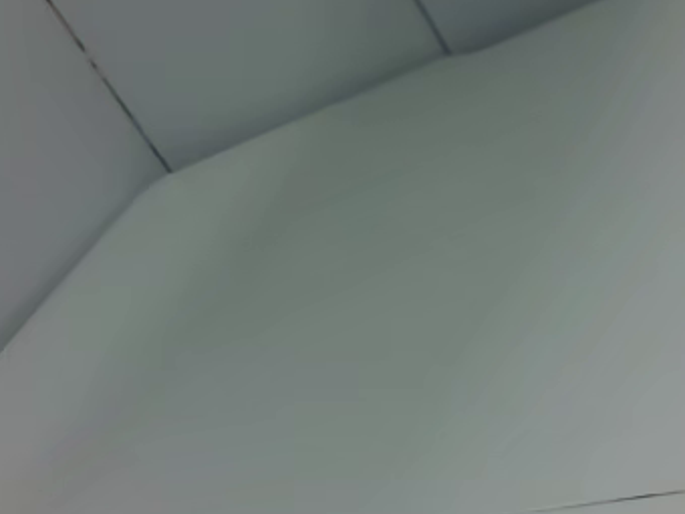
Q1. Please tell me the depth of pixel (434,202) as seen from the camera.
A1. Roughly 0.818 m.

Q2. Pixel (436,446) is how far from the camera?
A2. Depth: 0.575 m.

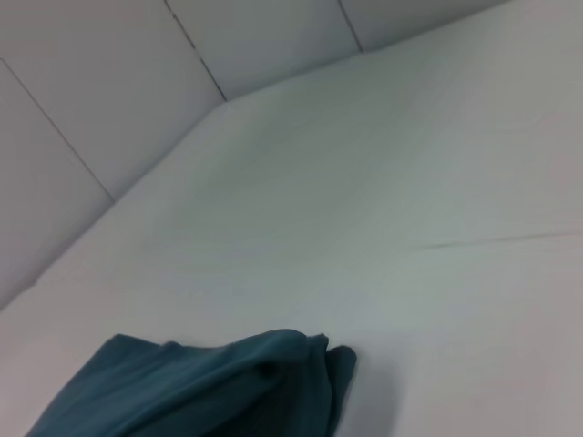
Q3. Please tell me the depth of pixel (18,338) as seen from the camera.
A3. Roughly 0.749 m.

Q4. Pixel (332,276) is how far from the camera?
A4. Depth: 0.495 m.

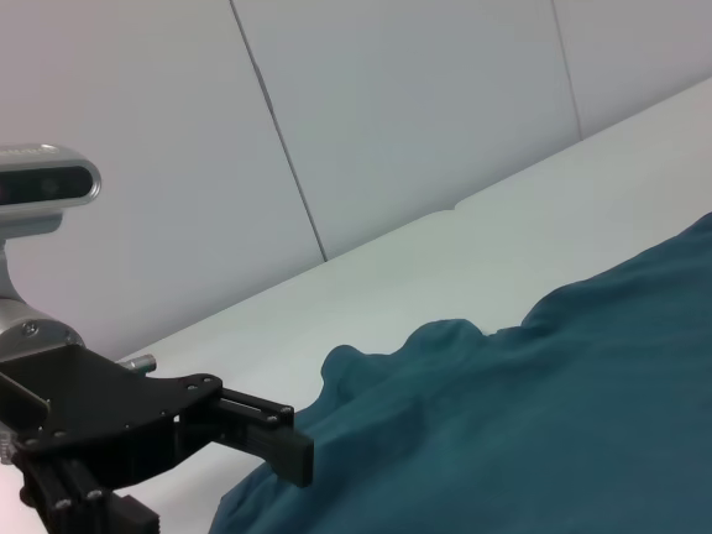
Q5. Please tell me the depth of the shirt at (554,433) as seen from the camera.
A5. Roughly 0.428 m.

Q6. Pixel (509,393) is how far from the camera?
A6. Depth: 0.474 m.

